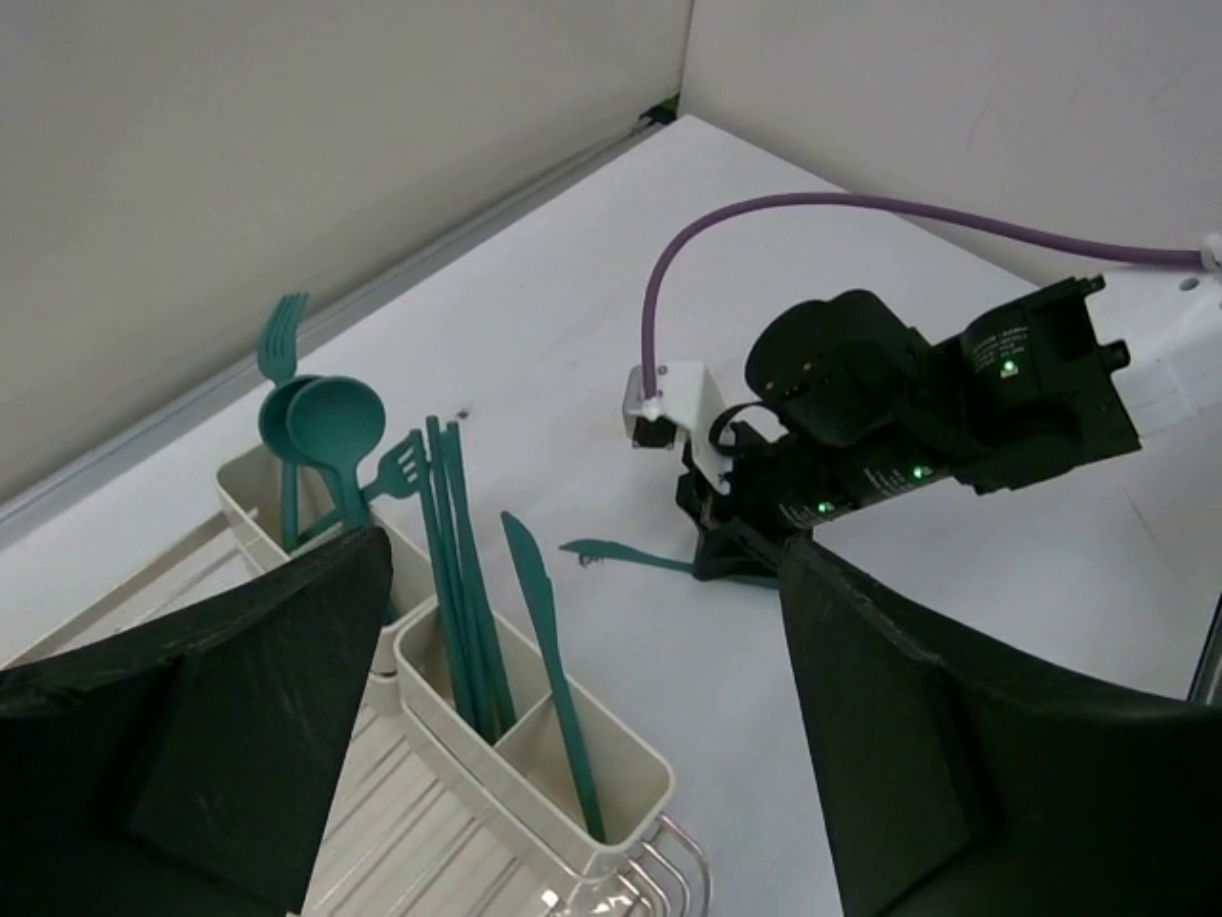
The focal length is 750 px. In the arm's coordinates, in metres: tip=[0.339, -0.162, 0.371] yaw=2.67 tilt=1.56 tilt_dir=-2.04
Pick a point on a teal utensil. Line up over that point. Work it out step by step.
Teal utensil: pixel (524, 549)
Spot straight below the gripper: (564, 880)
Error right in the image ≈ -0.021 m
Error up in the image ≈ 0.076 m
Image right, in the arm's axes = (cos(yaw), sin(yaw)) = (cos(2.67), sin(2.67)) = (-0.891, 0.454)
Image up, in the arm's axes = (-sin(yaw), cos(yaw)) = (-0.454, -0.891)
Move = error right · image right + error up · image up = -0.021 · (-0.891, 0.454) + 0.076 · (-0.454, -0.891) = (-0.016, -0.077) m
New position = tip + move = (0.339, -0.162) + (-0.016, -0.077) = (0.323, -0.239) m
Length of the move = √((-0.016)² + (-0.077)²) = 0.079 m
Lined up before the move (within 0.02 m)? 0.079 ≥ 0.02, so no
